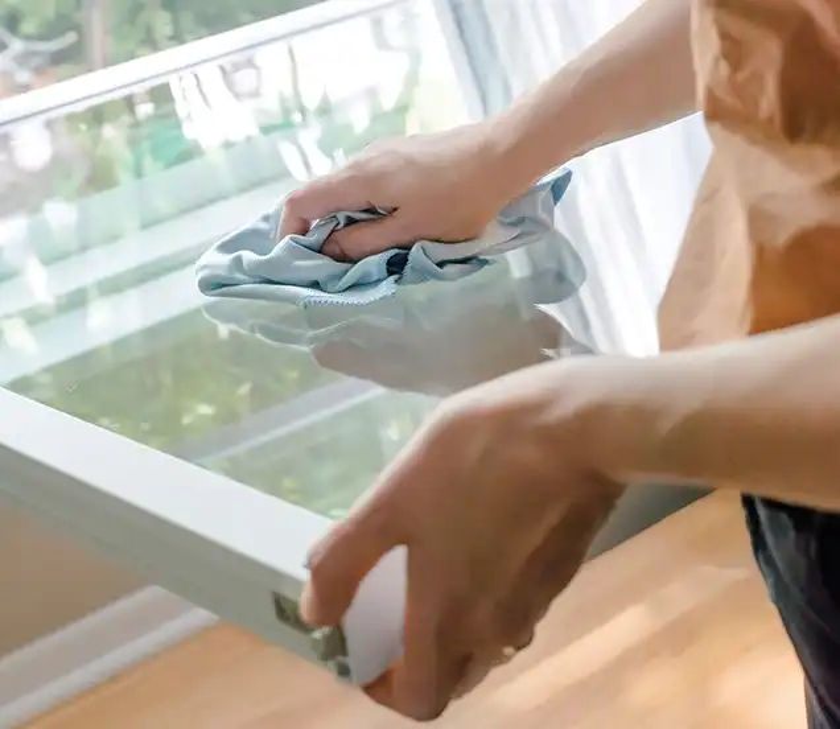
Q1. depth from camera for the folded rag at (367,275)
Roughly is fine.
A1. The depth of the folded rag at (367,275) is 40 inches.

